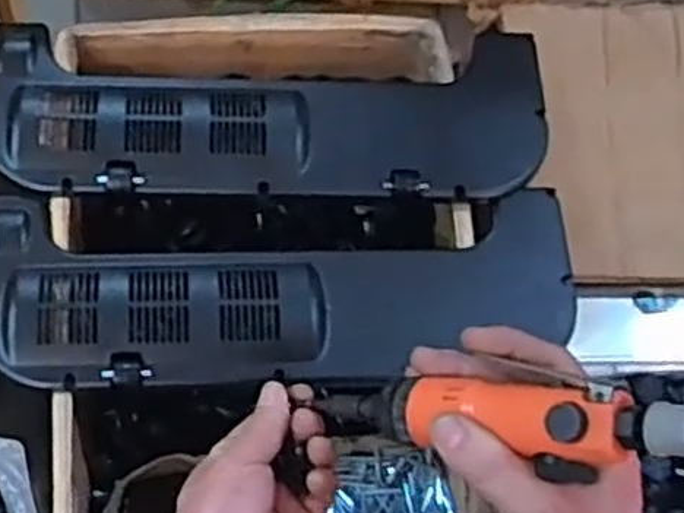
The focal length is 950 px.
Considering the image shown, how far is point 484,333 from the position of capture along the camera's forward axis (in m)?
0.532

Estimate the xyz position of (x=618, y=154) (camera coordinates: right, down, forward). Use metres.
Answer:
(0.251, -0.092, 0.939)

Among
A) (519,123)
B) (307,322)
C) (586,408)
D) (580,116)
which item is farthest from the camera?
(580,116)

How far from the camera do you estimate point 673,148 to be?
0.940 metres

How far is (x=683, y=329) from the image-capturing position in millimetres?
936

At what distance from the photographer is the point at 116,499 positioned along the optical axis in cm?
79.3

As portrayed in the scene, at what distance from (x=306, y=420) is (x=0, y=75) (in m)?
0.422

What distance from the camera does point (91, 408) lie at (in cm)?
87.0

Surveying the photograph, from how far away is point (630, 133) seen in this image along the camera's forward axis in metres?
0.942

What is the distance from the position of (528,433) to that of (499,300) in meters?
0.302

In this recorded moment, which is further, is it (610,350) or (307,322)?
(610,350)

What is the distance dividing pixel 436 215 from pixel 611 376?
0.694ft

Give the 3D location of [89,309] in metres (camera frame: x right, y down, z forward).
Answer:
(-0.195, 0.040, 0.717)

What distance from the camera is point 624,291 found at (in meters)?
0.916

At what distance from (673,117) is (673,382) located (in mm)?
246

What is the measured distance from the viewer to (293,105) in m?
0.819

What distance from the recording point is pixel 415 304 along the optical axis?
0.776 metres

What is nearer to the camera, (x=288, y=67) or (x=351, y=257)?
(x=351, y=257)

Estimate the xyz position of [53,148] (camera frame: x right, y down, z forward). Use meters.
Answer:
(-0.240, -0.090, 0.776)

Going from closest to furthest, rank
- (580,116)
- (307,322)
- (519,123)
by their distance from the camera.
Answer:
(307,322) < (519,123) < (580,116)

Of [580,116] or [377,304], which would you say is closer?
[377,304]

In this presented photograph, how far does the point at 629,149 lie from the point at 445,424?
20.18 inches

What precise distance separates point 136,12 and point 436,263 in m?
1.328
